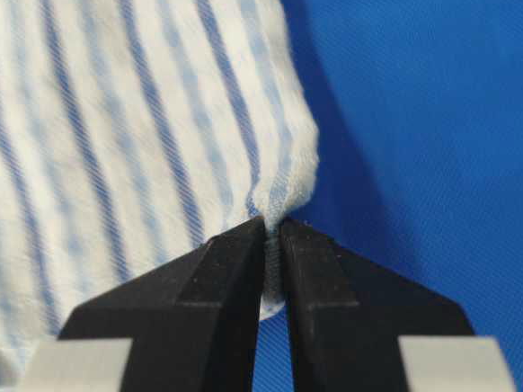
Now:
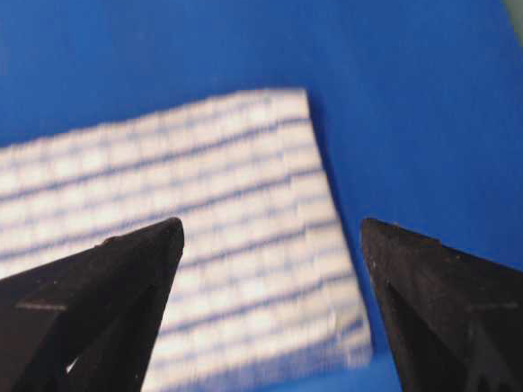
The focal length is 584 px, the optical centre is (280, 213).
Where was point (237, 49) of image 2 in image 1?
out of view
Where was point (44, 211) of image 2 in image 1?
out of view
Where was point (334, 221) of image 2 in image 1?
out of view
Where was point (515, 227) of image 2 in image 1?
out of view
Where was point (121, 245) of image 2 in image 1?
on the gripper
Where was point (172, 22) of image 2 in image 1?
out of view
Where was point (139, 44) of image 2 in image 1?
out of view
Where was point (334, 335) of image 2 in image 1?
out of view
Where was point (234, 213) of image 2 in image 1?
out of view
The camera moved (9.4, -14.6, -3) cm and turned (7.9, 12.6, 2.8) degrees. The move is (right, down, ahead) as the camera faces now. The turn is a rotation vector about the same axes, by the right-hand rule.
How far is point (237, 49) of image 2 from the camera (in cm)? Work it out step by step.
Same point in image 1: out of view, so can't triangulate
Estimated depth ≈ 30.8 cm
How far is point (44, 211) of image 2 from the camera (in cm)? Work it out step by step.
Same point in image 1: out of view, so can't triangulate
Estimated depth ≈ 26.4 cm
